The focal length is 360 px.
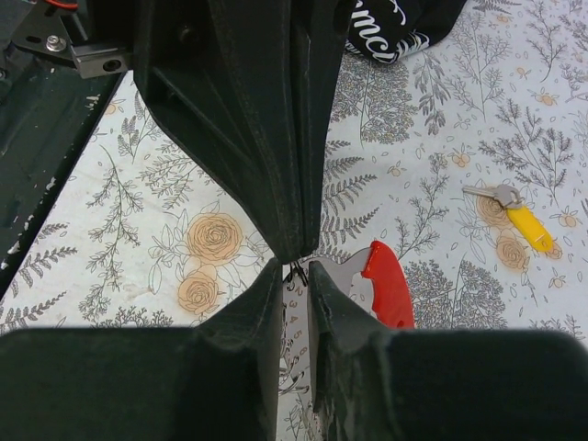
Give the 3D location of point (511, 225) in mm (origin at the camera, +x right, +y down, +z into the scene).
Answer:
(181, 1, 301)

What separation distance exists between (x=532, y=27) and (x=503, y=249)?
29.4 cm

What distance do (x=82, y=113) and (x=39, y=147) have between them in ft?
0.132

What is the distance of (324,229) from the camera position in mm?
273

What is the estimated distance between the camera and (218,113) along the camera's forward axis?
0.115m

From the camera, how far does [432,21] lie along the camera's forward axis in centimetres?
35.6

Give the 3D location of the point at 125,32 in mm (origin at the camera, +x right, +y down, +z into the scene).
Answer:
(-58, -65, 120)

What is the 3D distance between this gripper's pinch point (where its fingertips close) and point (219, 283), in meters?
0.112

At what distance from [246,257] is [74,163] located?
145 mm

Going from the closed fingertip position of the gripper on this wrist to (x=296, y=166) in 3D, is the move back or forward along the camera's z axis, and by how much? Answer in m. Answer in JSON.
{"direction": "back", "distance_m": 0.037}

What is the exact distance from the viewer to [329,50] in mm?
100

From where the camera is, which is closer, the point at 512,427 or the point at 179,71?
the point at 512,427

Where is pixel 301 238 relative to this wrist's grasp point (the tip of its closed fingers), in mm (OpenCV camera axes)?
(2, -14, -24)

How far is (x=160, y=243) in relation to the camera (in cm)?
24.9

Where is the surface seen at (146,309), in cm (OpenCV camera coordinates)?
(-9.8, 5.5, 23.2)

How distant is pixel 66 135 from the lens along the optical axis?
26.7 centimetres

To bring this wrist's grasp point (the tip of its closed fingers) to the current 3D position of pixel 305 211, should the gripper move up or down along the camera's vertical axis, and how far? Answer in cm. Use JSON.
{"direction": "up", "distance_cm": 2.3}

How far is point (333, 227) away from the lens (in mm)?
275

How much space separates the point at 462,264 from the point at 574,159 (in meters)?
0.177

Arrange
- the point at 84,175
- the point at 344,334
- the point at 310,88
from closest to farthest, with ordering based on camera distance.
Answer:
the point at 344,334 → the point at 310,88 → the point at 84,175

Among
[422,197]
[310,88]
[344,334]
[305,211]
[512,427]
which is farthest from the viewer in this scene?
[422,197]

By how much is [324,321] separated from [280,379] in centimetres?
16.2

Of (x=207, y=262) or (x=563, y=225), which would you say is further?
(x=563, y=225)

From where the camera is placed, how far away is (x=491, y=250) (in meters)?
0.289

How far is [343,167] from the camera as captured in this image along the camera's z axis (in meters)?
0.296

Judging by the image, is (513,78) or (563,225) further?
(513,78)

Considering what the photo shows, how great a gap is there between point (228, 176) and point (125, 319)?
0.490 ft
